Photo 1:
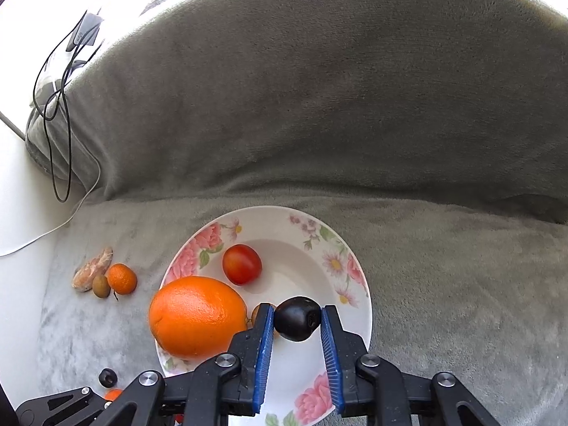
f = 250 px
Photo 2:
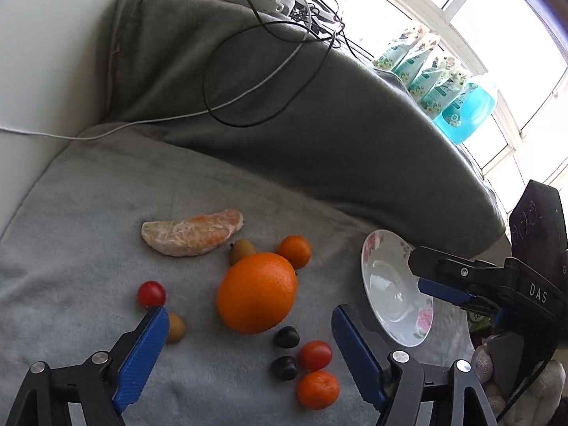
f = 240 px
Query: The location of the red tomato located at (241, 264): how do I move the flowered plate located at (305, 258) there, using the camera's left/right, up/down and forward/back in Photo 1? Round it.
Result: 5 centimetres left, 0 centimetres down, 0 centimetres back
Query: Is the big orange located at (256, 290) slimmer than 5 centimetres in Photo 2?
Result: no
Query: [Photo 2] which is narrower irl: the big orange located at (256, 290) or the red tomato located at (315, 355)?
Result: the red tomato
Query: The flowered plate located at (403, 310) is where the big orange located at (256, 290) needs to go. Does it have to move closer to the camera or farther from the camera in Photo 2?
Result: farther
